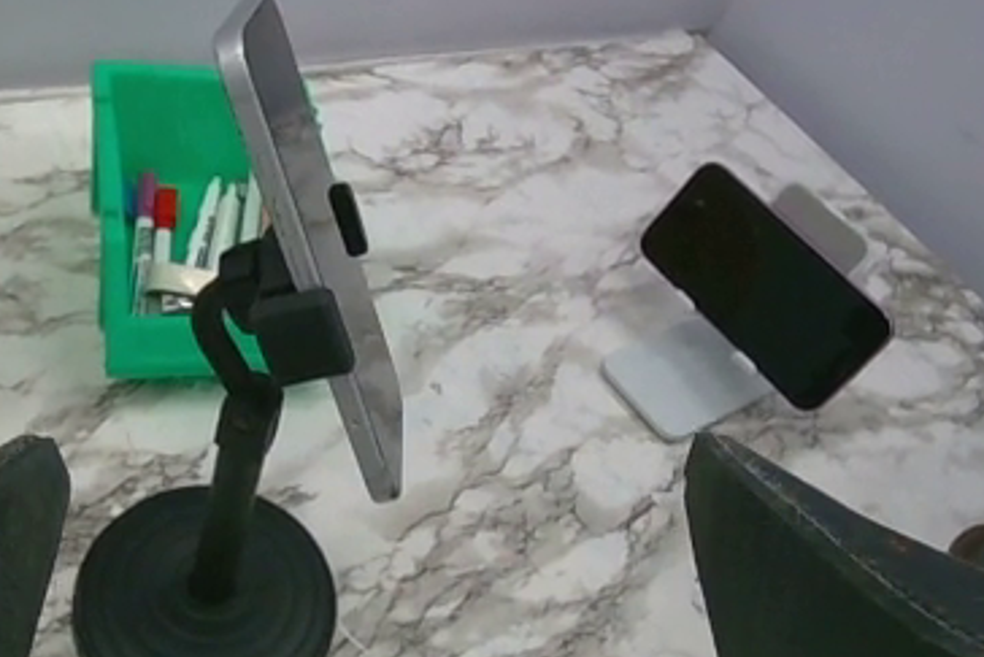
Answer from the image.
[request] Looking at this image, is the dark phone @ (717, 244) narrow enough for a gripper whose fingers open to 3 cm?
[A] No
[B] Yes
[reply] [A]
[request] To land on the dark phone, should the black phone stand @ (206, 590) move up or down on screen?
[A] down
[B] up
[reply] [B]
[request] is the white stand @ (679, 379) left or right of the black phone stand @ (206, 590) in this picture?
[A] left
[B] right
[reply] [B]
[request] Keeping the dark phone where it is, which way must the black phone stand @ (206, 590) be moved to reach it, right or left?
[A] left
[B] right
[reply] [B]
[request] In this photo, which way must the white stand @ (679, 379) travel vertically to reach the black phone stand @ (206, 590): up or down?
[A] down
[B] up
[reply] [A]
